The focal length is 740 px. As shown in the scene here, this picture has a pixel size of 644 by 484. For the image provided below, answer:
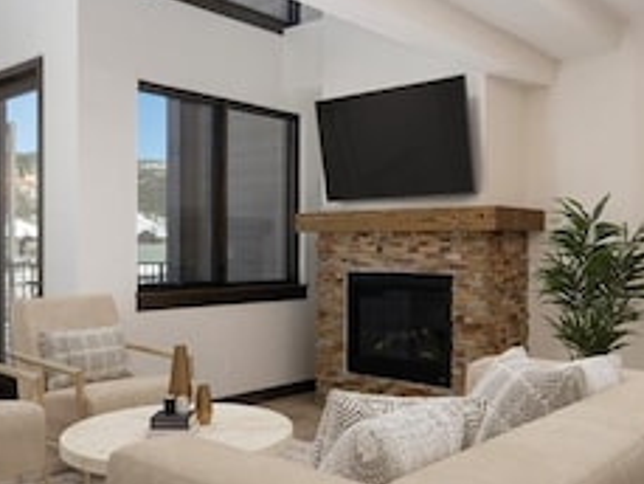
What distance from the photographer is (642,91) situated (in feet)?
16.3

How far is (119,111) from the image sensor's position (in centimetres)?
491

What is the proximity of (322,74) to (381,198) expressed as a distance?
124 centimetres

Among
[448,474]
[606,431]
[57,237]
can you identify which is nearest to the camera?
[448,474]

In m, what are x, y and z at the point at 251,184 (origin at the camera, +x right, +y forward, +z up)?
(-0.60, 6.12, 0.47)

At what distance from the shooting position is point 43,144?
16.1 ft

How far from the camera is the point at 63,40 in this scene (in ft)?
15.7

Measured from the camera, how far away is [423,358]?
5507 mm

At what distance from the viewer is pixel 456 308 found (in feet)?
17.0

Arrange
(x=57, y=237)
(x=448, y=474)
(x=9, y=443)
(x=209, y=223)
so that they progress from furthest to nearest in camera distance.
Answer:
(x=209, y=223), (x=57, y=237), (x=9, y=443), (x=448, y=474)

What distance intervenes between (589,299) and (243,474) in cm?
372

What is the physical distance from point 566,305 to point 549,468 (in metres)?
3.45

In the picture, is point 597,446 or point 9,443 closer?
point 597,446

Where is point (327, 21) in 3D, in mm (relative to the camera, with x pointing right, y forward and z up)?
(24, 6098, 1794)

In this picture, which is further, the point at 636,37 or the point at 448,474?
the point at 636,37

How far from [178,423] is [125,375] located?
155 centimetres

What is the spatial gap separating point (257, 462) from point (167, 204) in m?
4.01

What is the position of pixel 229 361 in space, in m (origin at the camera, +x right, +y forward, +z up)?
(-0.73, 5.67, -0.92)

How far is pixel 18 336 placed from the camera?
4.08 metres

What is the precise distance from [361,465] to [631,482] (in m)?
0.65

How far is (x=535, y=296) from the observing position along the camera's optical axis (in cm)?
542

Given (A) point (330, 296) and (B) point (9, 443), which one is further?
(A) point (330, 296)

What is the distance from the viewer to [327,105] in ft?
19.3
